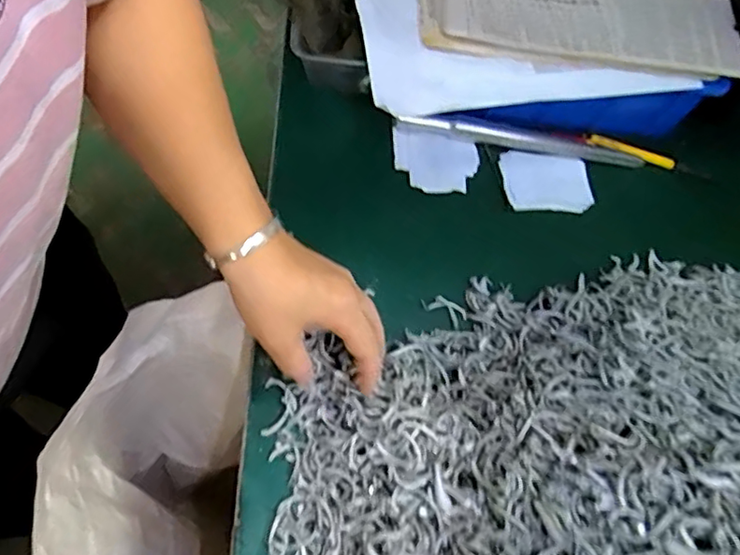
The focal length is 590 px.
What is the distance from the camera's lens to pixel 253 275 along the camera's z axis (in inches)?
13.44

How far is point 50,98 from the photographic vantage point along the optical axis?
0.217 m

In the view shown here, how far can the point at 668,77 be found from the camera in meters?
0.505

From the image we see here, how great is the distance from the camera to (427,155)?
545 millimetres

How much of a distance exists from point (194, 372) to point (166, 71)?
34.3cm

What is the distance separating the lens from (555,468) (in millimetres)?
374

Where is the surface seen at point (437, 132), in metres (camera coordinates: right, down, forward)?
(0.064, -0.140, 0.556)

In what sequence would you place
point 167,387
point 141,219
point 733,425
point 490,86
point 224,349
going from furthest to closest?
point 141,219 > point 167,387 > point 224,349 > point 490,86 > point 733,425

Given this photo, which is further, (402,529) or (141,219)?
(141,219)

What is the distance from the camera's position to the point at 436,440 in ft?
1.298

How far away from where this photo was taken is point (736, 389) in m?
0.399

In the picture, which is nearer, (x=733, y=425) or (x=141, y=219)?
(x=733, y=425)

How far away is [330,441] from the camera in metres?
0.416

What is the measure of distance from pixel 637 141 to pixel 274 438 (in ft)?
1.469

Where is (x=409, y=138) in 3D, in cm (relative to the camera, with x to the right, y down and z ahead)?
(3.7, -13.3, 55.2)

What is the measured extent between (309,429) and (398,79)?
28.9 cm

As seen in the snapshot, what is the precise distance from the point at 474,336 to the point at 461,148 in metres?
0.188

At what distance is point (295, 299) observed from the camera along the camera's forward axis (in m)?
0.348

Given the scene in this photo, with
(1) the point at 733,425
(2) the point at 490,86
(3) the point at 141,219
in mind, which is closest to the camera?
(1) the point at 733,425

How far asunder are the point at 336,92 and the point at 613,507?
0.415 meters

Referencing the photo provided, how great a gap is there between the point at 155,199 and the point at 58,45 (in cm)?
95.7

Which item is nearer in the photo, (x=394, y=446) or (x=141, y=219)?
(x=394, y=446)

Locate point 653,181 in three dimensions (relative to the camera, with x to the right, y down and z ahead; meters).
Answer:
(0.270, -0.094, 0.573)
